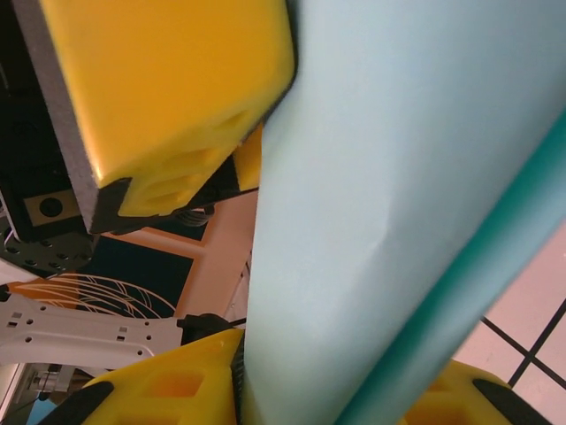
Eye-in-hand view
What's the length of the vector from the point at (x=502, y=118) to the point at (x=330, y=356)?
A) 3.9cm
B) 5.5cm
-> A
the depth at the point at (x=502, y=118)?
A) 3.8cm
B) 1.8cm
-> A
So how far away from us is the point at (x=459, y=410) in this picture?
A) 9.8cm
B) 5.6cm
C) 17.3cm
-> B
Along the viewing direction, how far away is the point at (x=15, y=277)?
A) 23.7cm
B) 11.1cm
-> A
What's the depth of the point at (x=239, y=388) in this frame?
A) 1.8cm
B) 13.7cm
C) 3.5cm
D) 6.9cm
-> D
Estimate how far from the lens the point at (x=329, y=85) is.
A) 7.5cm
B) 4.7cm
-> B
